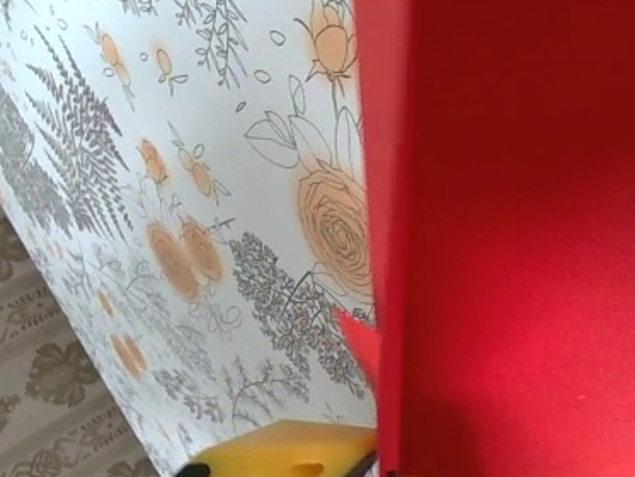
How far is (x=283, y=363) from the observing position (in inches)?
10.35

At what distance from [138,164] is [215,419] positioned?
166 mm

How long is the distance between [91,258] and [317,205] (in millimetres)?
288

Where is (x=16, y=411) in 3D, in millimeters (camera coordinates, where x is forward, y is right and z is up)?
(660, -286, -165)

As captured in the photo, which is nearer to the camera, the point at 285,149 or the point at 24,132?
the point at 285,149

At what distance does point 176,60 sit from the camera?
8.51 inches

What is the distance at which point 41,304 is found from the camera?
686 mm

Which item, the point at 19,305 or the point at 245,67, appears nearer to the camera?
the point at 245,67

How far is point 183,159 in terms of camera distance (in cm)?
24.8

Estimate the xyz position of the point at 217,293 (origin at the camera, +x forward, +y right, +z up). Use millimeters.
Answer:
(286, -42, -23)

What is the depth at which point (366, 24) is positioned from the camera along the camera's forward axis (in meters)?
0.138

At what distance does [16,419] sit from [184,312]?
0.417 m

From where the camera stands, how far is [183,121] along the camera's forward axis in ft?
0.764

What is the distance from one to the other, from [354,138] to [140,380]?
1.272ft

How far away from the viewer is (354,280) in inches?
7.50

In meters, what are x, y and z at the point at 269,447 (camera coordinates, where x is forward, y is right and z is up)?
(0.147, -0.010, -0.046)

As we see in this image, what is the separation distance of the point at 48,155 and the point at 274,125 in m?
0.256

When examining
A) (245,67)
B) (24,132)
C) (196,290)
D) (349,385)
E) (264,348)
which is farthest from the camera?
(24,132)

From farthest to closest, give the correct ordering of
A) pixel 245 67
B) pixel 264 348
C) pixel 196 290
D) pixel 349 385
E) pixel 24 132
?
pixel 24 132, pixel 196 290, pixel 264 348, pixel 349 385, pixel 245 67

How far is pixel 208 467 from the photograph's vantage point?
0.487 feet

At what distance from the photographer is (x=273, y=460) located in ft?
0.475

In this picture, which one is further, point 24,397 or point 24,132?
point 24,397

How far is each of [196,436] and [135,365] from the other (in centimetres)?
7.7
